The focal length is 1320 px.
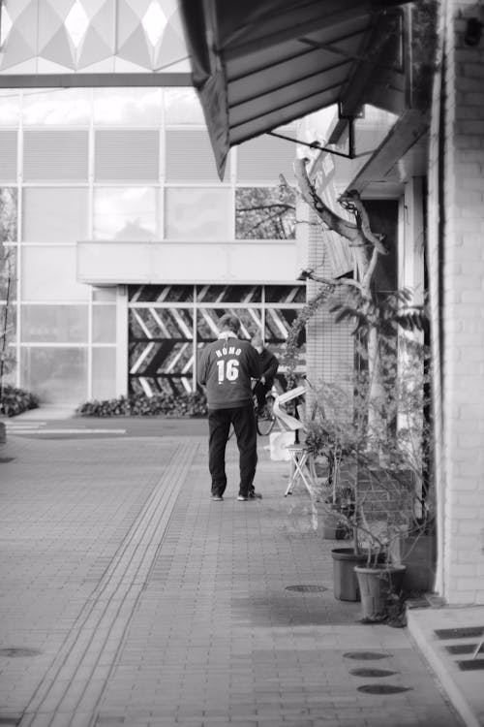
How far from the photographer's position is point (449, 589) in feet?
25.4

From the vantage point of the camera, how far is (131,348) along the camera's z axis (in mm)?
31812

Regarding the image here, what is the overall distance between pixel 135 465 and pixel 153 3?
6.89 m

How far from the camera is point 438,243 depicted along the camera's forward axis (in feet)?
26.2

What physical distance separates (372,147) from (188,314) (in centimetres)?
2179

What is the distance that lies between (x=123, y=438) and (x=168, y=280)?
8.28 m

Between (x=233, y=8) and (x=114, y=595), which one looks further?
(x=114, y=595)

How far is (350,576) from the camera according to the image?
8.30m

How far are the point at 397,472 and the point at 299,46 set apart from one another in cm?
284

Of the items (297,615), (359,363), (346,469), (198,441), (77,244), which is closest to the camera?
(297,615)

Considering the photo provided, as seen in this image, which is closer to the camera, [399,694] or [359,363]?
[399,694]

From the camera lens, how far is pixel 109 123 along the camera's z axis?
32219 millimetres

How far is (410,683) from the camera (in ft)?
20.7

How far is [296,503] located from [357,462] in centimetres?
516

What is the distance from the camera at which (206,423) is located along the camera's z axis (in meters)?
28.3

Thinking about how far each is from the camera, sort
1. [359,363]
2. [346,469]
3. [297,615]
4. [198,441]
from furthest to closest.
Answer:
[198,441], [359,363], [346,469], [297,615]

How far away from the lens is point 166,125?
32.2 meters

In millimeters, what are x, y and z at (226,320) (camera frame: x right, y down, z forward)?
(-169, -455, 13930)

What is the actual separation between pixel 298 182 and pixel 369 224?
1.22 m

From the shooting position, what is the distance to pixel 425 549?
8.17 meters

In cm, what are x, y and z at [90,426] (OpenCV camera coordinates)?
(-309, 129, 2692)

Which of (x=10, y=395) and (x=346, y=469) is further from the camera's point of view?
(x=10, y=395)

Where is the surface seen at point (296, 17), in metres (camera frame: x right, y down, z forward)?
(0.30, -1.87, 7.13)
